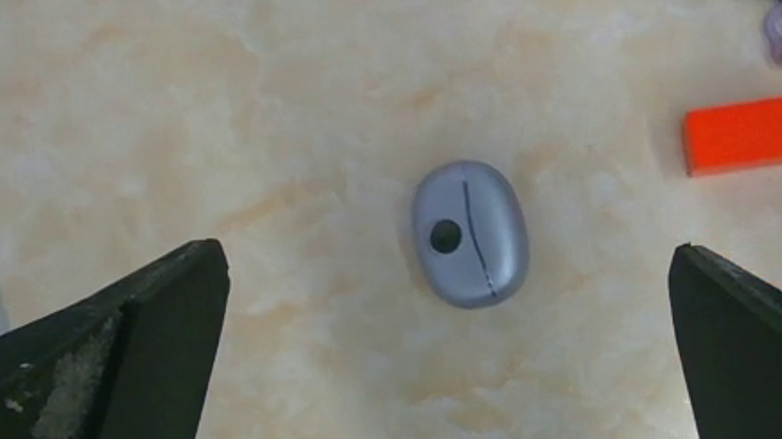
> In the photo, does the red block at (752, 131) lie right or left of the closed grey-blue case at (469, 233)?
right
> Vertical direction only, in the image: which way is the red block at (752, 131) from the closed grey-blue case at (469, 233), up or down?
up
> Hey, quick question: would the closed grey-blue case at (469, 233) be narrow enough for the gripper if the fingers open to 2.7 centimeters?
no
